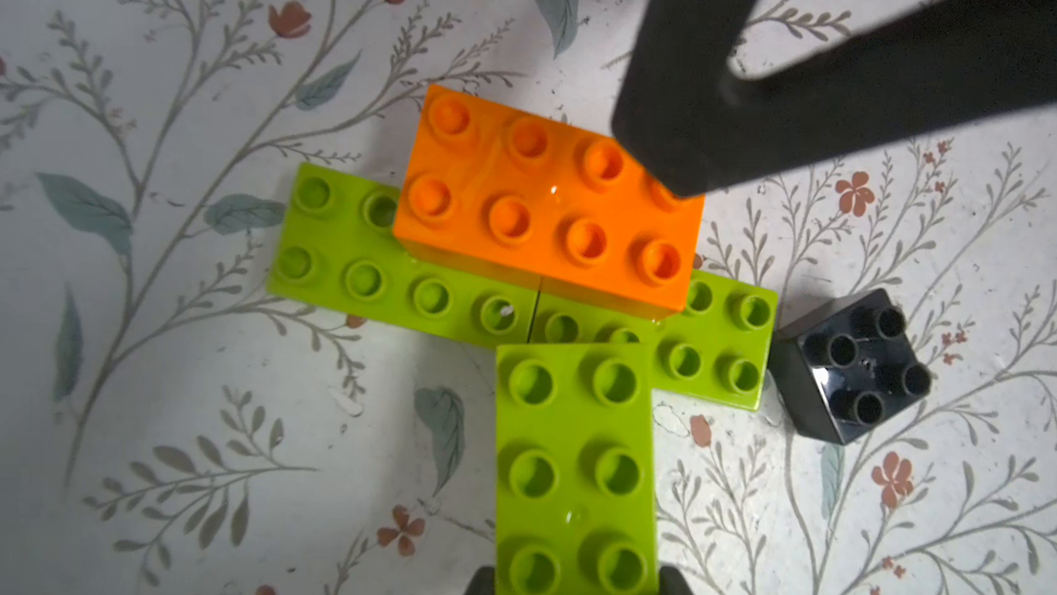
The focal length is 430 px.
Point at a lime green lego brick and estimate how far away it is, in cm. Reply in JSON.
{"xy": [574, 405], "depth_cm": 8.5}
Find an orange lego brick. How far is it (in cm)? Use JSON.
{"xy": [527, 199], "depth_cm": 9.2}
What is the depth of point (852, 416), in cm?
11.2
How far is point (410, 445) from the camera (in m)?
0.117
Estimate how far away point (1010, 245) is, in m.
0.145
